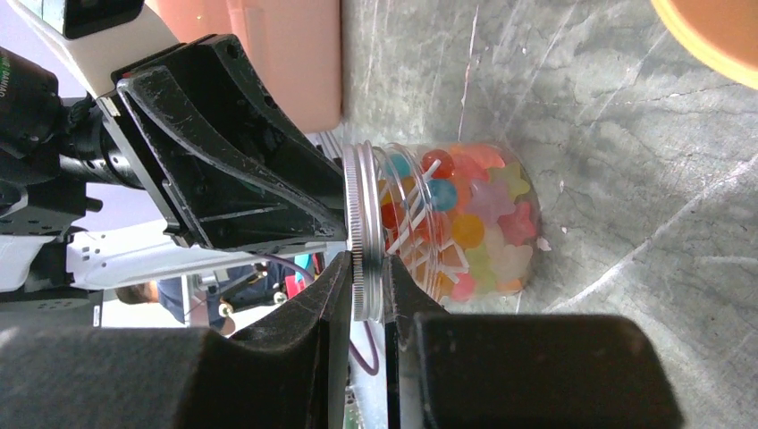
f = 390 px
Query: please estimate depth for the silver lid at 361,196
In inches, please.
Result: 6 inches from the camera.
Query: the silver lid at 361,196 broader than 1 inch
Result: No.
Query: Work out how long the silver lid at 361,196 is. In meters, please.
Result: Maybe 0.07 meters.
